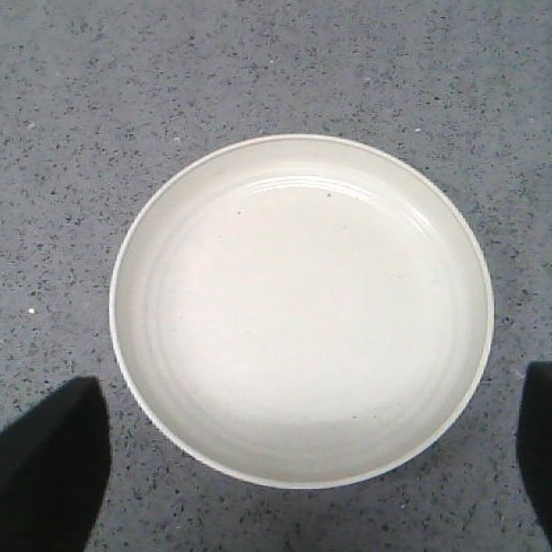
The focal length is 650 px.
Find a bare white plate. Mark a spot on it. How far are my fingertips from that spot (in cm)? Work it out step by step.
Where the fingertips would meet: at (313, 413), depth ≈ 12.0 cm
Bare white plate: at (302, 310), depth ≈ 34.6 cm
Ahead = object depth − fingertip depth = 34.6 − 12.0 = 22.6 cm
Right of the fingertips ≈ -0.5 cm
Down from the fingertips ≈ 0.2 cm
Total distance = √(ahead² + right² + down²) = √(22.6² + (-0.5)² + 0.2²) = 22.6 cm
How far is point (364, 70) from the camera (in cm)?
44.3
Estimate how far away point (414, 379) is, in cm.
33.1
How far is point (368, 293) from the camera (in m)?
0.35
